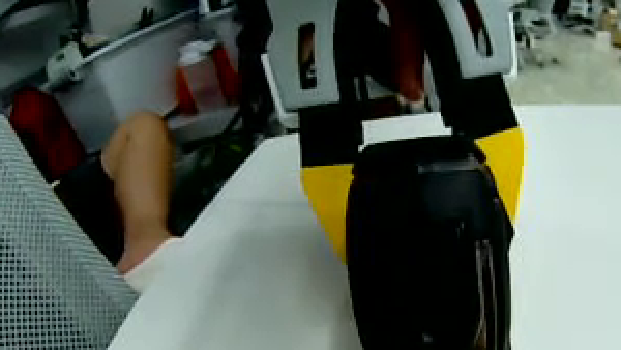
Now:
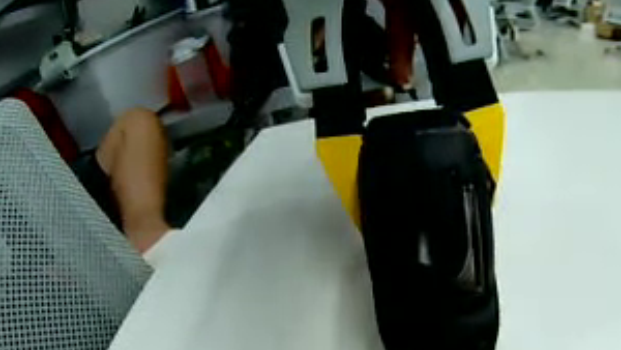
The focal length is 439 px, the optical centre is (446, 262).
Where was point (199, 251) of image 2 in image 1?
[190, 273]
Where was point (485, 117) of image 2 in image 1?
[502, 144]
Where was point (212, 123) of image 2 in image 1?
[218, 128]
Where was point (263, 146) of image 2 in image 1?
[264, 159]
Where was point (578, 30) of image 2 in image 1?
[593, 38]
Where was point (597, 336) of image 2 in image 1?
out of view
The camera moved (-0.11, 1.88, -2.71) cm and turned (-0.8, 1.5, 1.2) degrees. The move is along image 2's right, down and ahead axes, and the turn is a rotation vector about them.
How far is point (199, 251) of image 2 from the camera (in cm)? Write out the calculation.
Same point in image 1: (190, 273)
Lens distortion: too large to triangulate
Depth by eye: about 25.6 cm
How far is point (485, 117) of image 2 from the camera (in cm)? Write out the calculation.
Same point in image 1: (502, 144)
Lens distortion: too large to triangulate
Depth by eye: about 18.7 cm
